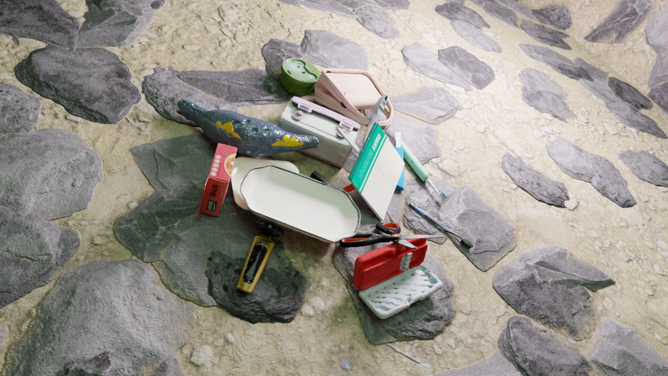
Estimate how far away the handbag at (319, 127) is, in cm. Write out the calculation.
Edges: (279, 118), (352, 149)
Physical size across the line of sight ≈ 20.5 cm
Size in the image = √((352 − 279)² + (149 − 118)²) = 79 px
Focal length ≈ 480 px
Distance = focal length × physical size ÷ size in the image = 480 × 20.5 ÷ 79 = 124.6 cm
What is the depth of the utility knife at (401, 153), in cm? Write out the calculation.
Edges: (399, 131), (400, 191)
Physical size across the line of sight ≈ 16.4 cm
Size in the image = √((400 − 399)² + (191 − 131)²) = 60 px
Distance = focal length × physical size ÷ size in the image = 480 × 16.4 ÷ 60 = 131.2 cm
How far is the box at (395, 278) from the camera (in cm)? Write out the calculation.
Edges: (353, 278), (427, 248)
Physical size across the line of sight ≈ 16.8 cm
Size in the image = √((427 − 353)² + (278 − 248)²) = 80 px
Distance = focal length × physical size ÷ size in the image = 480 × 16.8 ÷ 80 = 100.8 cm
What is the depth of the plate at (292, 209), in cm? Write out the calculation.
Edges: (242, 181), (359, 225)
Physical size across the line of sight ≈ 26.8 cm
Size in the image = √((359 − 242)² + (225 − 181)²) = 125 px
Distance = focal length × physical size ÷ size in the image = 480 × 26.8 ÷ 125 = 102.9 cm
